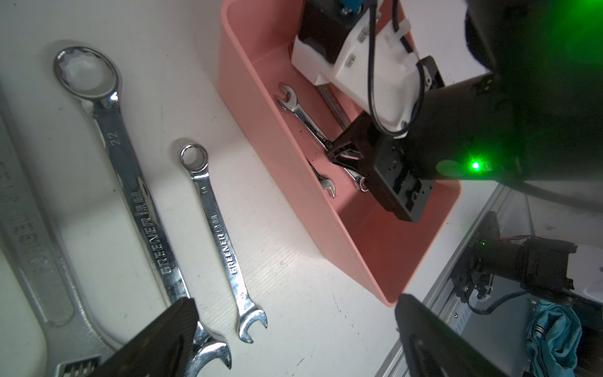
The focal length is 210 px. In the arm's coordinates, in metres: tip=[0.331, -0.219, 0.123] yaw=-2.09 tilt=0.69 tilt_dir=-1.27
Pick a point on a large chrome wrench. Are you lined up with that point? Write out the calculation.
Large chrome wrench: pixel (99, 100)
Where the gripper would land if it went straight down: (238, 247)
Offset right in the picture ≈ -0.094 m
Offset up in the picture ≈ 0.106 m
Picture right, in the arm's axes = (cos(yaw), sin(yaw)) = (cos(-2.09), sin(-2.09)) = (-0.496, -0.868)
Picture up, in the arm's axes = (-sin(yaw), cos(yaw)) = (0.868, -0.496)
Move = offset right × picture right + offset up × picture up = -0.094 × (-0.496, -0.868) + 0.106 × (0.868, -0.496) = (0.139, 0.029) m
New position = tip + move = (0.331, -0.219) + (0.139, 0.029) = (0.470, -0.190) m
Distance to move = √(0.139² + 0.029²) = 0.142 m
Lined up (within 0.02 m)? 0.142 ≥ 0.02, so no
